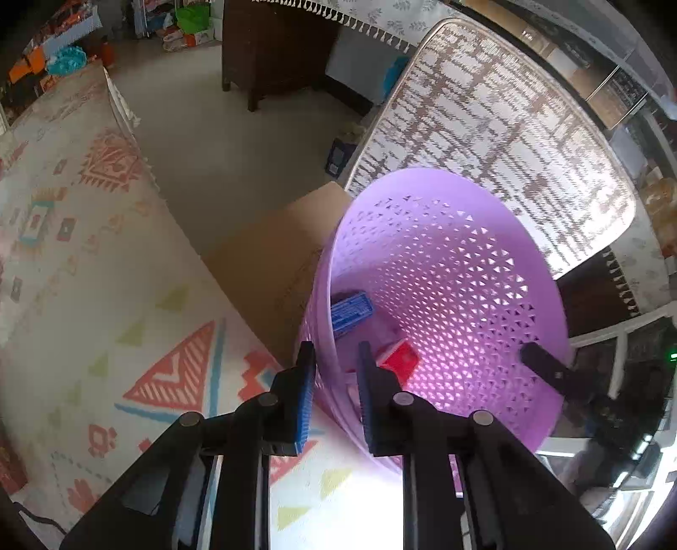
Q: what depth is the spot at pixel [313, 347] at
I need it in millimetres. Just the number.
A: 107
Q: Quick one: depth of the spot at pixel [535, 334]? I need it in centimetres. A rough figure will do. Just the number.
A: 18
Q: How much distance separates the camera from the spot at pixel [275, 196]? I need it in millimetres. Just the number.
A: 1048
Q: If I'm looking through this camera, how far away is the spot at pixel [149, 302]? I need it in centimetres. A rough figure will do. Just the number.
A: 11
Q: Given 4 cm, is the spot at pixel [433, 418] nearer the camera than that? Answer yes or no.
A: No
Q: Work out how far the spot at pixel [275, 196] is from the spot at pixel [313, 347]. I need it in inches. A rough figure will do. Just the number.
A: 41
